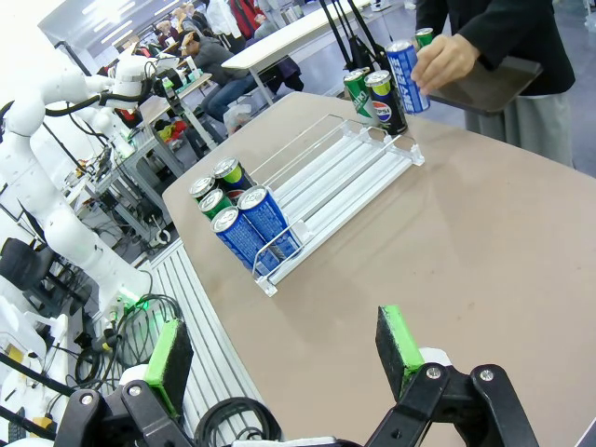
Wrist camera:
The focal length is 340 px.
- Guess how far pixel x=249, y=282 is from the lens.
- 601 millimetres.
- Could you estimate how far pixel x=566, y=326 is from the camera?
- 300 millimetres.
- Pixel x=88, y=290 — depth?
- 2784 millimetres.
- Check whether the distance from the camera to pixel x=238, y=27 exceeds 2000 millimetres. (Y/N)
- Y.
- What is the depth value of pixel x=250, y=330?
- 526 millimetres.
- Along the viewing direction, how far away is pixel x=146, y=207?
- 2831 millimetres.
